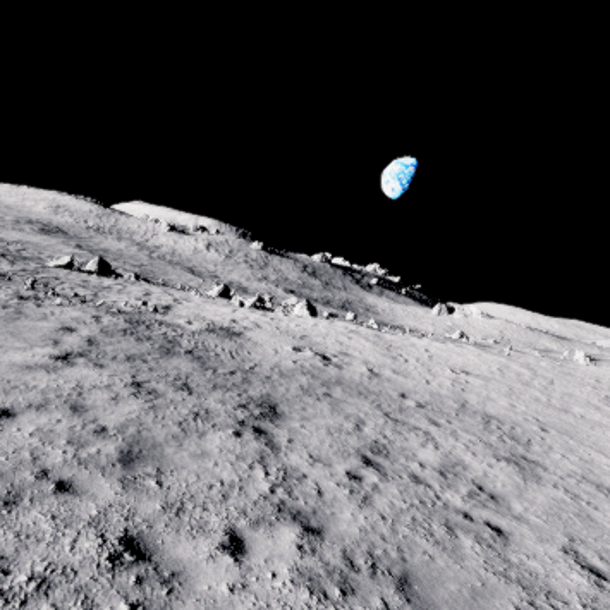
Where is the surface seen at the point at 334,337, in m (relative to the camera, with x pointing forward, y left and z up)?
(25.50, -1.34, -1.29)

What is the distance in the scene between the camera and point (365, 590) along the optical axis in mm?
6121

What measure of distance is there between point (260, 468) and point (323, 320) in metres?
26.0

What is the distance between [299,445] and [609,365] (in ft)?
70.8

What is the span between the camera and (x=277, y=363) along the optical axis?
17.0 m

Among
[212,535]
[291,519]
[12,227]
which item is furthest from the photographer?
[12,227]

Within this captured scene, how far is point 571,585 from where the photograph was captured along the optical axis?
23.9 feet

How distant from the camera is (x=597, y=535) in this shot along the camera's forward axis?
29.3ft

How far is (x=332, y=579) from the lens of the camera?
6156 millimetres

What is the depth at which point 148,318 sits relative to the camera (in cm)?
2061

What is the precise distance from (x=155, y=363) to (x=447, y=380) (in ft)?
33.3

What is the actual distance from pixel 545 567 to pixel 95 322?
13937mm

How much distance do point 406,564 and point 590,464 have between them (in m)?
7.61

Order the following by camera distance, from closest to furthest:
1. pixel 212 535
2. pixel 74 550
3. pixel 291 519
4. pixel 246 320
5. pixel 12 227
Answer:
pixel 74 550 → pixel 212 535 → pixel 291 519 → pixel 246 320 → pixel 12 227

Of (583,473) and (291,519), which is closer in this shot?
(291,519)

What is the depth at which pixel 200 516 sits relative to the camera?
6.77 m

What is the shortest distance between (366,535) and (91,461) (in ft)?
11.7

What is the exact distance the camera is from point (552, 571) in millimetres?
7540

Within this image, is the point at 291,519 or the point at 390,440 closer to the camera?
the point at 291,519

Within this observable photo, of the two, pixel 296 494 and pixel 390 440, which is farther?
pixel 390 440

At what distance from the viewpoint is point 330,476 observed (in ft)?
29.3

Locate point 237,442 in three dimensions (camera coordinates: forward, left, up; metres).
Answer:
(9.47, 1.08, -2.14)

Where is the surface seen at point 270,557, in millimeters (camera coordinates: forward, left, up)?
(6286, 353, -2560)
